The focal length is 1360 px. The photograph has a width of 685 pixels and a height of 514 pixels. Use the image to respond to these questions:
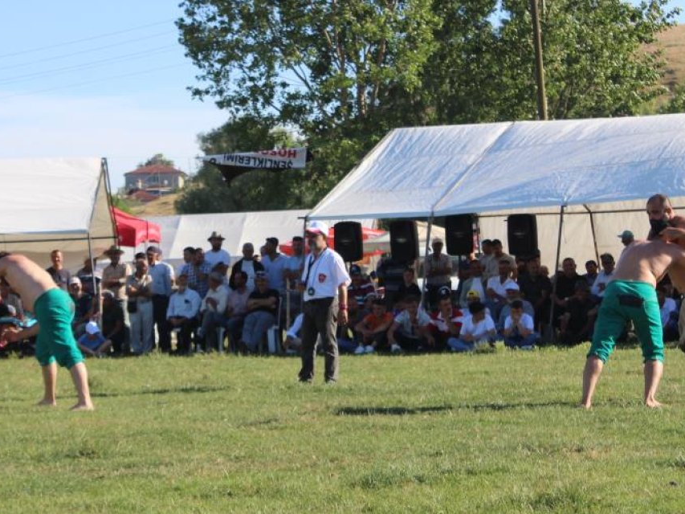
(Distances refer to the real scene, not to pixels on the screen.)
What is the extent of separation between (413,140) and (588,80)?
22.9 metres

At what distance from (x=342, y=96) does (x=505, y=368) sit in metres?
26.5

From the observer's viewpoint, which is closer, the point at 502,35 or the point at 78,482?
the point at 78,482

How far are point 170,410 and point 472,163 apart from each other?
10.6 meters

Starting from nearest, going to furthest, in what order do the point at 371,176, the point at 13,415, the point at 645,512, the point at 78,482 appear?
the point at 645,512, the point at 78,482, the point at 13,415, the point at 371,176

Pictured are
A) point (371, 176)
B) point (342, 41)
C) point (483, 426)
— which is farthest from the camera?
point (342, 41)

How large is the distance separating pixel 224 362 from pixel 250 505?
1089 centimetres

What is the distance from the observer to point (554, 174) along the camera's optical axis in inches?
781

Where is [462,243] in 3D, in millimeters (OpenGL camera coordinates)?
(1904, 210, -21608)

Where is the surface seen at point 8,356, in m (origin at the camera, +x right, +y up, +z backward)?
(-5.30, -1.57, -21.29)

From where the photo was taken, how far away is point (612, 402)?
10.7 m

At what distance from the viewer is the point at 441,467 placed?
7.81 meters

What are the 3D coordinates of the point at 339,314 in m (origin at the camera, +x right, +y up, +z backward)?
(-0.03, -0.58, -13.82)

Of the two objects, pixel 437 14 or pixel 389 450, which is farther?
pixel 437 14

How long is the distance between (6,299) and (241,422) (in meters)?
12.3

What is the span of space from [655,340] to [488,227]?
18.4 m

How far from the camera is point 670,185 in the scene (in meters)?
18.7

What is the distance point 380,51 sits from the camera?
132 ft

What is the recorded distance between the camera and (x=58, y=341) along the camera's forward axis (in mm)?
11555

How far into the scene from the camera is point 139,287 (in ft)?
69.7

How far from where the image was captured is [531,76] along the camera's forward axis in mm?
43232

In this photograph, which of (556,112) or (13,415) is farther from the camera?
(556,112)

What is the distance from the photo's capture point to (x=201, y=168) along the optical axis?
77.4m
